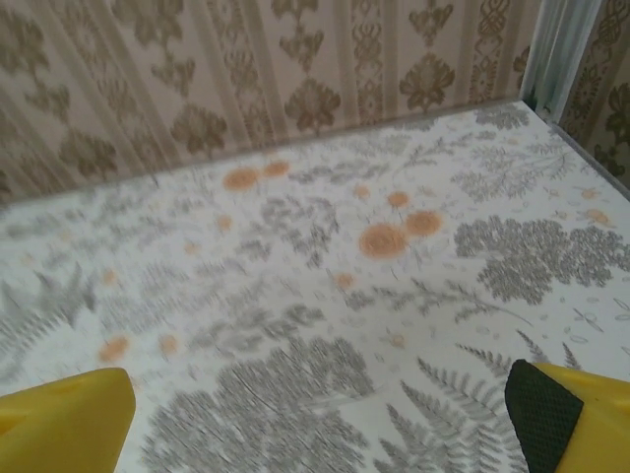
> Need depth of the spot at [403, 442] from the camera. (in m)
0.229
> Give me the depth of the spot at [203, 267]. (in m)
0.348
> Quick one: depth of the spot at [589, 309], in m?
0.269
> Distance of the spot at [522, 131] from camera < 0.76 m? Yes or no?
yes
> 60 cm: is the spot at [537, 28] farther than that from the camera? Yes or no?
no
